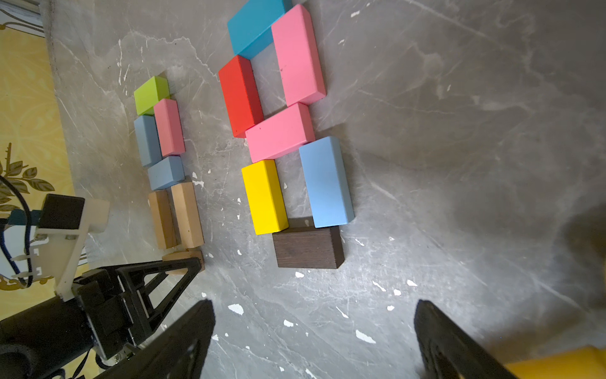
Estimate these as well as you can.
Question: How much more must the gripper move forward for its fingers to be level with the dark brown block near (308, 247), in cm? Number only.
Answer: 7.2

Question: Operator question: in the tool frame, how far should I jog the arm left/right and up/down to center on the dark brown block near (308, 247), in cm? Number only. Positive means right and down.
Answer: -0.2, 2.7

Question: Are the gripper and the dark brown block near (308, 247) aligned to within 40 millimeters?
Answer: Yes

